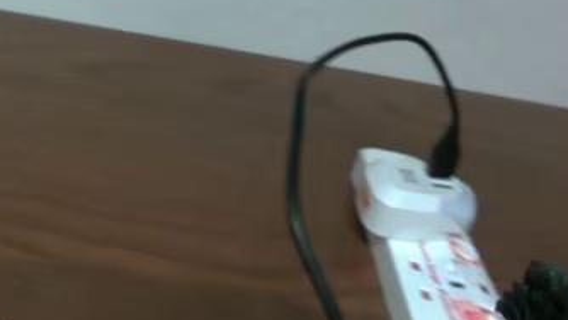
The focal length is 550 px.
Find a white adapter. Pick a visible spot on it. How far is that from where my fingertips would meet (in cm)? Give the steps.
Where the fingertips would meet: pixel (224, 319), depth: about 9.5 cm
White adapter: pixel (414, 206), depth: about 33.6 cm
Forward = object depth - fingertip depth = 33.6 - 9.5 = 24.1 cm
Right of the fingertips: about 11.5 cm
Down from the fingertips: about 2.0 cm
Total distance = sqrt(forward^2 + right^2 + down^2) = sqrt(24.1^2 + 11.5^2 + 2.0^2) = 26.8 cm
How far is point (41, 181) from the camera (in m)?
0.39
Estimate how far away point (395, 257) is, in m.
0.34
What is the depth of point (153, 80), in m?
0.53
